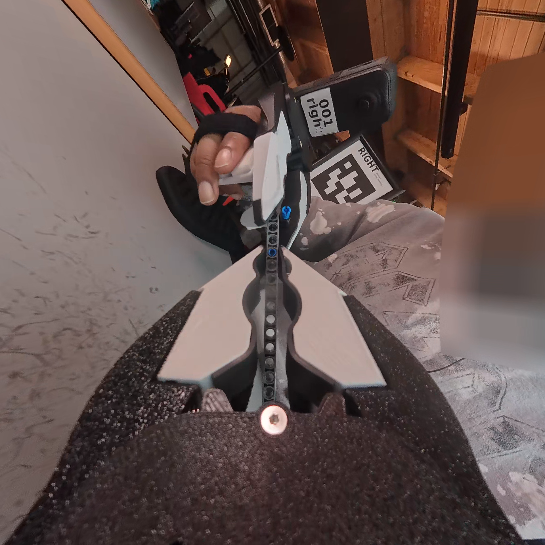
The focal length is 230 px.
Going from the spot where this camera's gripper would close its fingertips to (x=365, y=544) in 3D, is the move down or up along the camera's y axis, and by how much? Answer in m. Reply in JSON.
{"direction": "down", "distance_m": 0.058}

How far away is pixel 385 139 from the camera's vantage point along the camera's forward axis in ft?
13.985

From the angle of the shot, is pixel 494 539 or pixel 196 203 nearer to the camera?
pixel 494 539

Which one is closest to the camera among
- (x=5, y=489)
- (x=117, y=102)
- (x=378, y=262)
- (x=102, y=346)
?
(x=5, y=489)

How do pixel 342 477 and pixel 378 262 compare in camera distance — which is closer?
pixel 342 477

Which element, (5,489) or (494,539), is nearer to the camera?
(494,539)

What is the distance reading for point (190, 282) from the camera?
25.5cm

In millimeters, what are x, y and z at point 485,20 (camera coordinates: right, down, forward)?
(2249, -2659, 2411)

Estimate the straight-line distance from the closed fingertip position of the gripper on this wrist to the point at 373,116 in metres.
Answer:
0.160

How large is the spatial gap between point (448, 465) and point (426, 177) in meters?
5.622

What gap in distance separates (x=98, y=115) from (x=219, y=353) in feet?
1.185

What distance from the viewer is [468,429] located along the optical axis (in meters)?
0.208

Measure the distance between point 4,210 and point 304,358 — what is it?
0.188 meters

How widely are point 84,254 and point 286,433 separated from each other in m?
0.183

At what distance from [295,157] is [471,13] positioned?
3.475m

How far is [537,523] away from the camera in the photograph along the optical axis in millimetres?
178

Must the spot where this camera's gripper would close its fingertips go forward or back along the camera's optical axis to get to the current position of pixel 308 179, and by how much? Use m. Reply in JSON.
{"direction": "forward", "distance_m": 0.082}

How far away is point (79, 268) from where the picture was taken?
6.04 inches

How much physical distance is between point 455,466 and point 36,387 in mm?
158

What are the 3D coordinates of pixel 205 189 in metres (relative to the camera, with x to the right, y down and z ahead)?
(-0.048, -0.060, 0.166)

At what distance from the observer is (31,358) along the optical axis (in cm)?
10.8

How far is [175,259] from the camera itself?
0.255 metres

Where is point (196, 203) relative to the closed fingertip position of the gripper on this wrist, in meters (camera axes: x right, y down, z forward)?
(-0.117, -0.091, 0.196)

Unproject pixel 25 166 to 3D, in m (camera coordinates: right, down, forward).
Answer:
(-0.173, -0.075, 0.161)

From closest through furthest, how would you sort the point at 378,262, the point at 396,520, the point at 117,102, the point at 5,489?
the point at 396,520 < the point at 5,489 < the point at 378,262 < the point at 117,102

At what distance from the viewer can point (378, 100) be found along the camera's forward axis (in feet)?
0.624

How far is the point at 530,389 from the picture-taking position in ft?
0.691
